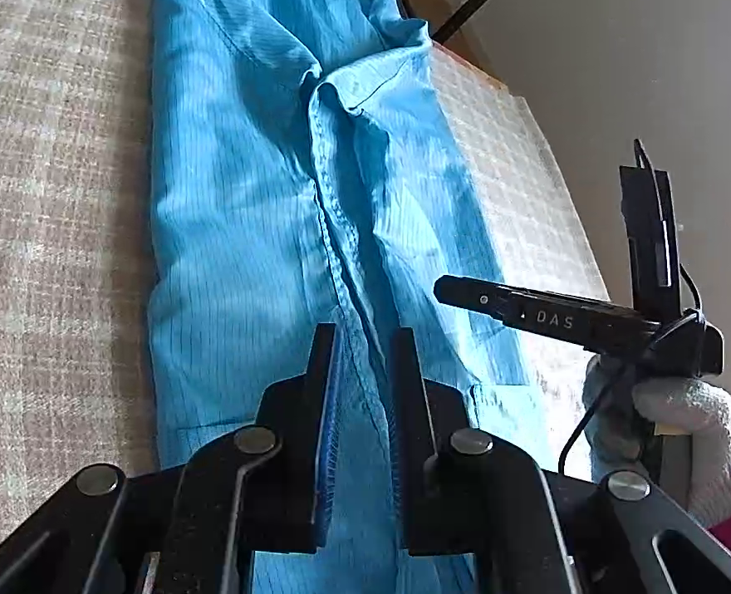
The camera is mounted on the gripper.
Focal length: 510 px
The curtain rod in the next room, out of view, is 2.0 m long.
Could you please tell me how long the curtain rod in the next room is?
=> The curtain rod in the next room is 2.0 m long.
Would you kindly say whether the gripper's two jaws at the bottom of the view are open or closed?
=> They are open.
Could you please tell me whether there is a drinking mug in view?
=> No, there isn't.
Identify whichever of the light blue pinstriped coat at (244,203) and the spot at (658,239) lies farther from the camera.
=> the light blue pinstriped coat at (244,203)
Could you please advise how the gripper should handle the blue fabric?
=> Pinch a fold gently and lift slowly.
